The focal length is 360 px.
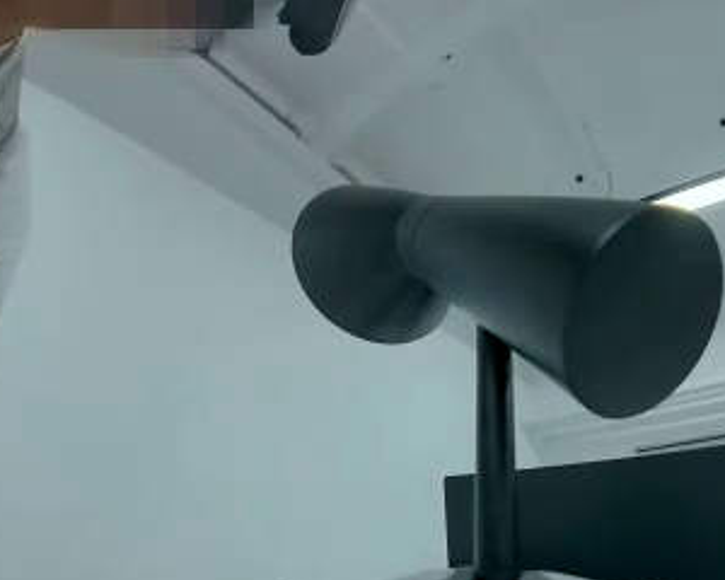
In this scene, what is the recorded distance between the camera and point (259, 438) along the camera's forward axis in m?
1.478

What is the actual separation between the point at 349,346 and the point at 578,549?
5.759ft

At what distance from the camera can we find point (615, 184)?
2.335 metres

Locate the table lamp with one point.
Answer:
(535, 281)

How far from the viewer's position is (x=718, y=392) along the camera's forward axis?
1.706m

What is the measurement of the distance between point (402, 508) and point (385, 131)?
8.038 ft

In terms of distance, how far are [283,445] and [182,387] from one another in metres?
0.473

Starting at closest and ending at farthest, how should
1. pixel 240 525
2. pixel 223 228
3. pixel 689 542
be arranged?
pixel 689 542 → pixel 240 525 → pixel 223 228

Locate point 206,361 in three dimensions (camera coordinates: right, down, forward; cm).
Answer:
(-63.8, 26.0, 151.1)

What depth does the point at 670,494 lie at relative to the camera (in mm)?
262

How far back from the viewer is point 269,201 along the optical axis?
2.341 metres

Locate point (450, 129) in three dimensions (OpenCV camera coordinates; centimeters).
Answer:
(54.4, -112.8, 250.9)

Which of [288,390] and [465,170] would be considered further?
[465,170]

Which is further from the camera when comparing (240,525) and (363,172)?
(363,172)

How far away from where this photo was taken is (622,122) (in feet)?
6.606

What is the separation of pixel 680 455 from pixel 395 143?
2737mm

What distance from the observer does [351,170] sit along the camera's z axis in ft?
9.413

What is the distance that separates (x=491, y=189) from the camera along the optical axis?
276.8 centimetres
